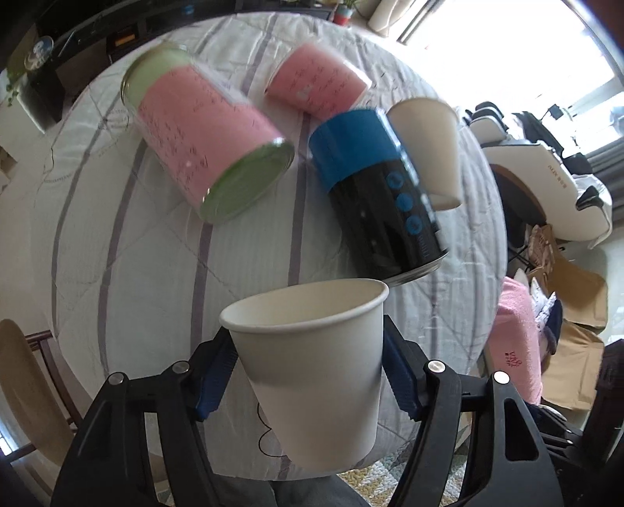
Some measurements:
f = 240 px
Say which is more distant from the camera: the surface at (x=211, y=189) or the surface at (x=405, y=444).
=> surface at (x=405, y=444)
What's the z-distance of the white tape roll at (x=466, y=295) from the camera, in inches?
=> white tape roll not visible
Do you have the white paper cup in sight? (Y/N)
=> Y
